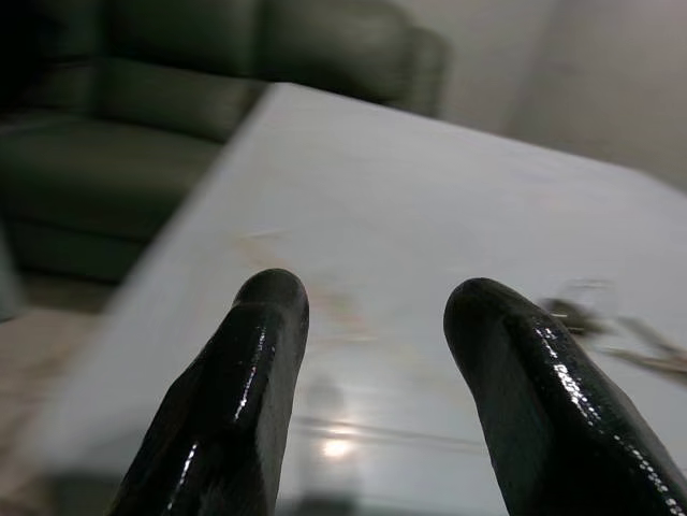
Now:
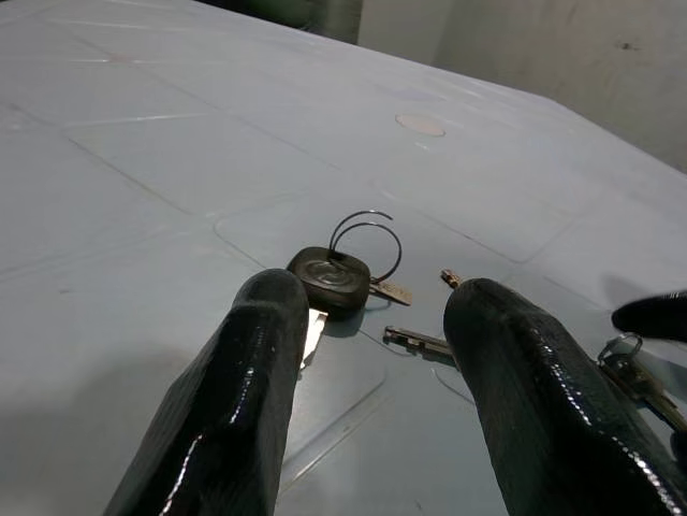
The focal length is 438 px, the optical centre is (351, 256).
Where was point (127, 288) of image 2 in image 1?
hidden
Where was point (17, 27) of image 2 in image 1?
[275, 144]
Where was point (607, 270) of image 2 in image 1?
out of view
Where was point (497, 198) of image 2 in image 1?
[623, 265]
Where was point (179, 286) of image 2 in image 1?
hidden
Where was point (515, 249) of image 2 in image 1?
[649, 303]
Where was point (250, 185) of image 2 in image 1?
[472, 257]
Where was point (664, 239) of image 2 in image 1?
out of view
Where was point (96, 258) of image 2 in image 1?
[432, 302]
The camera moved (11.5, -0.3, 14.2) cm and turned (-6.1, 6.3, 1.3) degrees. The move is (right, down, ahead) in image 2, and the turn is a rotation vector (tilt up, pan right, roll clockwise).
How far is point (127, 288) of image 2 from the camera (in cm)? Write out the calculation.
Match in image 1: hidden, so can't triangulate
Depth: about 15.0 cm
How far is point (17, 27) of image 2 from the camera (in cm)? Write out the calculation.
Match in image 1: (275, 144)
Lens distortion: small
Without the rotation = (275, 144) rotated by (6.1, -6.3, -1.3) degrees = (217, 91)
Disparity in x = 217 - 17 = 200 px
Pixels from centre = 217 - 351 = -134 px
Depth = (focal length * move right - pixels from centre * move ahead) / disparity = (438 * 11.5 - (-134) * 14.2) / 200 = (5037 - (-1902.8)) / 200 = 6939.8 / 200 = 34.7 cm
